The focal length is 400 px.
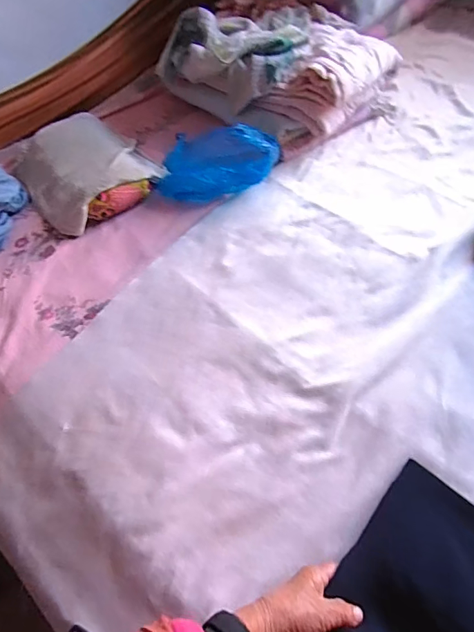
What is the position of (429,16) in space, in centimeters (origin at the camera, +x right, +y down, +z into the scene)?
(62.9, -97.9, 126.6)

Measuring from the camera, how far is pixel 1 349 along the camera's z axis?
0.685 metres

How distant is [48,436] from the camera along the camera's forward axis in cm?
58.7

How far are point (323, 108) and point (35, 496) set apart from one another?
0.899 metres

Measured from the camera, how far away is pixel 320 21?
99.9cm

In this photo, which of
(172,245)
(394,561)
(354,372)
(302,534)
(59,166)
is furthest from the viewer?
(59,166)

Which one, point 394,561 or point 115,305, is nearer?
point 394,561

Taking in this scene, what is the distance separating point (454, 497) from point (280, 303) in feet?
1.237

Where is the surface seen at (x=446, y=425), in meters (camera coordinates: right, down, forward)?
(0.298, 0.156, 0.562)

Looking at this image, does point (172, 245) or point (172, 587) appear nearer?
point (172, 587)

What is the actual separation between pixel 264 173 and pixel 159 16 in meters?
0.659

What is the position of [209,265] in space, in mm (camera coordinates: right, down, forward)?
(-52, -95, 747)

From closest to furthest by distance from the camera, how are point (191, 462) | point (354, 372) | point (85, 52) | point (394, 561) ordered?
point (394, 561) → point (191, 462) → point (354, 372) → point (85, 52)

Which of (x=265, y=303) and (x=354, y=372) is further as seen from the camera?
(x=265, y=303)

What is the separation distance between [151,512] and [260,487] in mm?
146

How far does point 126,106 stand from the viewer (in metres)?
1.147

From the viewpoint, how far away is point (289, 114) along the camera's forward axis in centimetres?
87.7

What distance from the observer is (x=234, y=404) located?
0.601 m

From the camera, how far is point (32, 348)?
0.683 meters

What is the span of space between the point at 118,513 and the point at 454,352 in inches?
21.59

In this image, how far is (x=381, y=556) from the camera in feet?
1.479

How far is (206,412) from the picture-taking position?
0.593 metres

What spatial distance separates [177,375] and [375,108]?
2.801 feet
